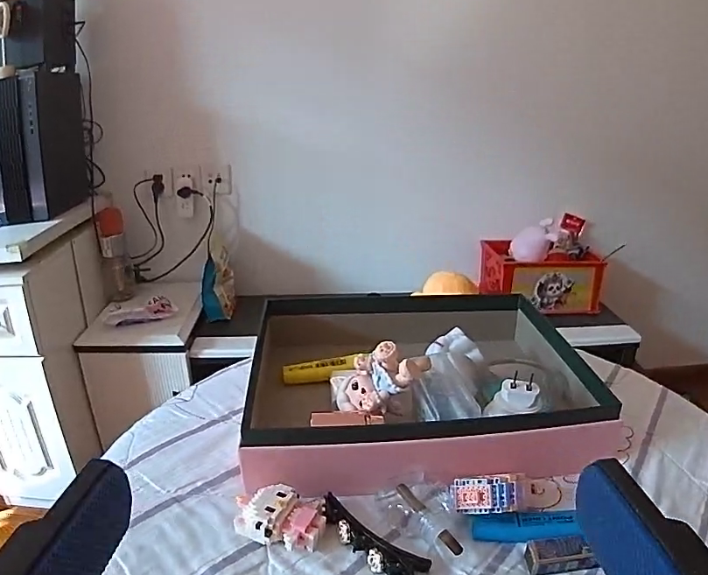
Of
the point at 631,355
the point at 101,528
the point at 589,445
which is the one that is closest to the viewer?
the point at 101,528

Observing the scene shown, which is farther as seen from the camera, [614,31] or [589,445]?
[614,31]

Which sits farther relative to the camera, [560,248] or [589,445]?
[560,248]

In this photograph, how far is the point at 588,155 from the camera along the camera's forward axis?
5.010ft

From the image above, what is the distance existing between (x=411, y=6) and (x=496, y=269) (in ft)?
2.55

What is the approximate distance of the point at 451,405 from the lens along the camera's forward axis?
379 mm

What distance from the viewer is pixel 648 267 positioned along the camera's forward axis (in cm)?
166.1

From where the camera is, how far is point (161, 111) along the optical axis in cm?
140.1

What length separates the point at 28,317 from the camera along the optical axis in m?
1.00

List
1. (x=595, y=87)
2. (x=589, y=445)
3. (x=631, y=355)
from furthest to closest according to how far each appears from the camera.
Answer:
(x=595, y=87) → (x=631, y=355) → (x=589, y=445)

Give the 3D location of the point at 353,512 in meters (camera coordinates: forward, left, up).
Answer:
(0.344, 0.000, -0.152)

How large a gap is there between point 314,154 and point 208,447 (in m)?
1.18

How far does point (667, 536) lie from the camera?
73 millimetres

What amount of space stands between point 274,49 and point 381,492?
4.307 feet

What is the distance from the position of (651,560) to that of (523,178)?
5.191 feet

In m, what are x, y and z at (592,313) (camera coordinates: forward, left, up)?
(1.455, -0.692, -0.072)

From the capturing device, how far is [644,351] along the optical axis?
1.77m

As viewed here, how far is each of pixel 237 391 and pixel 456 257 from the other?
3.953 feet

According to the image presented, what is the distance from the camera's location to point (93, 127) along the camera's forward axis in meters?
1.39

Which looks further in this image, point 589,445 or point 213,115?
point 213,115

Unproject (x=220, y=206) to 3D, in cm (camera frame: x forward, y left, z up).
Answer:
(150.3, 38.0, 23.5)

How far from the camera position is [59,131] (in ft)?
3.88

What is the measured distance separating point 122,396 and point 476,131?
1.20 metres
